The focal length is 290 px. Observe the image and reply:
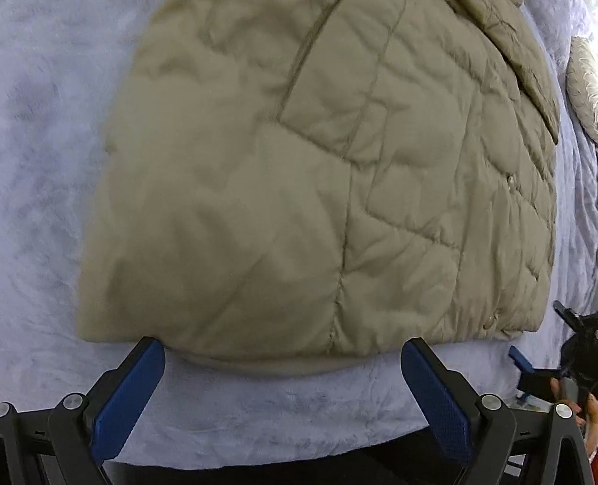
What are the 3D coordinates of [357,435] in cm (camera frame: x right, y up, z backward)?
(4.9, -15.1, -19.4)

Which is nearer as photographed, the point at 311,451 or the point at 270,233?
the point at 270,233

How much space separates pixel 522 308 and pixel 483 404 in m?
0.276

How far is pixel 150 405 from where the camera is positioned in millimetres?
123

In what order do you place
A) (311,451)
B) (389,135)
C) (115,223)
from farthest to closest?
1. (311,451)
2. (389,135)
3. (115,223)

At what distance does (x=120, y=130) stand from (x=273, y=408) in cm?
16.2

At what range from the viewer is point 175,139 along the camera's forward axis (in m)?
0.099

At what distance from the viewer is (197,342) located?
0.113 metres

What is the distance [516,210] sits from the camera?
0.725 ft

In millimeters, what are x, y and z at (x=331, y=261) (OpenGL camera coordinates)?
(15, -8, -131)

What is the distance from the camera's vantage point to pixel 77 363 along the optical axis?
0.107 m

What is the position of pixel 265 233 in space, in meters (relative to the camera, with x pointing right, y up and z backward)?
(-0.013, 0.004, -0.115)

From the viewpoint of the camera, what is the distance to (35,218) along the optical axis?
0.329 feet

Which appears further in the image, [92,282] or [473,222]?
[473,222]

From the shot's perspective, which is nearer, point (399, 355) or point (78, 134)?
point (78, 134)

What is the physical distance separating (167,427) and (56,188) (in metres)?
0.139

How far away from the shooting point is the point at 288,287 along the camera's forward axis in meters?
0.121

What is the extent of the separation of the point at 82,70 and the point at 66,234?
8.5cm

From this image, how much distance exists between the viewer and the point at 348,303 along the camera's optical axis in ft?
0.455

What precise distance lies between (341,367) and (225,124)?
0.473 ft

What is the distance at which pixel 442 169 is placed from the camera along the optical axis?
6.32 inches

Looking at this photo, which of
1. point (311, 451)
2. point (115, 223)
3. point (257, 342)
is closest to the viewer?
point (115, 223)

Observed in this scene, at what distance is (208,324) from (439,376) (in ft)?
0.289
